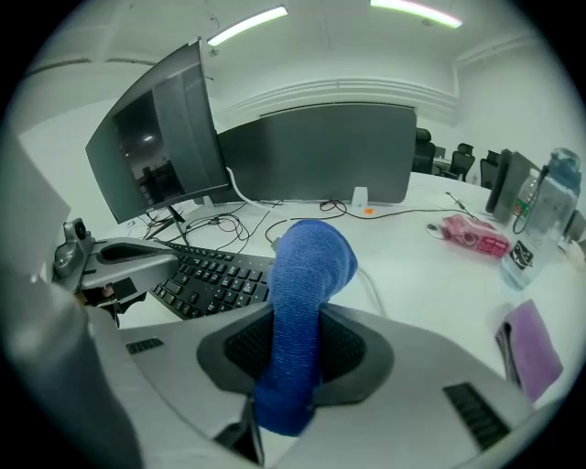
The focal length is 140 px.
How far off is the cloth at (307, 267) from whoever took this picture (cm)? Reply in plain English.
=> About 10.0 centimeters.
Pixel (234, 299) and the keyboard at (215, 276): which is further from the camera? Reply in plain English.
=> The keyboard at (215, 276) is farther.
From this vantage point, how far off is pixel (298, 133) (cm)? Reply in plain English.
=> Roughly 29.2 centimeters from the viewpoint.
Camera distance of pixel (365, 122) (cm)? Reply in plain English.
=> Depth: 23.7 centimeters.
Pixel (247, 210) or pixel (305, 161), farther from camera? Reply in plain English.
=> I'd go with pixel (247, 210).
